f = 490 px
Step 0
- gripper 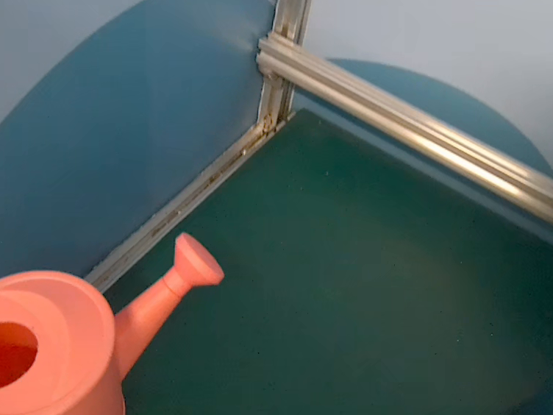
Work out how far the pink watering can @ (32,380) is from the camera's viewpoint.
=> 0.274m
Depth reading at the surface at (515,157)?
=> 0.550m
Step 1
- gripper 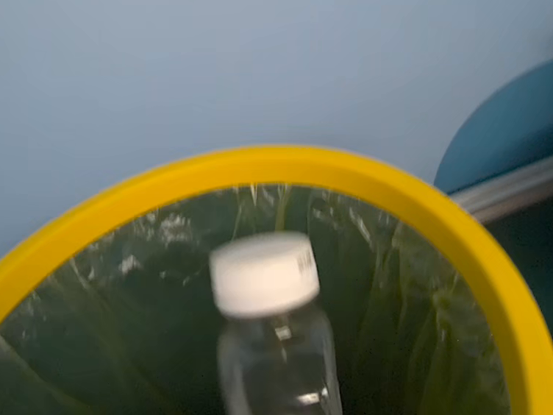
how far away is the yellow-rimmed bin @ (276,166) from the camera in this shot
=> 0.288m
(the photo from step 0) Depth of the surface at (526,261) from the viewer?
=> 0.567m
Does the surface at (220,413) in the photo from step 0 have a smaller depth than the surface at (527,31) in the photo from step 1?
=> yes
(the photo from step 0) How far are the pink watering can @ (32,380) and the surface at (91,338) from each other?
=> 0.035m
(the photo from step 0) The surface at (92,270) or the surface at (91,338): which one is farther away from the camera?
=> the surface at (92,270)
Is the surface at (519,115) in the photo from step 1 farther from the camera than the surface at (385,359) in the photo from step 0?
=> yes
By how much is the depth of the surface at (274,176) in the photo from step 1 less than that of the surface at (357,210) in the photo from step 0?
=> 0.281m
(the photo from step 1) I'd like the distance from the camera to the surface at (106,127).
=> 0.406m
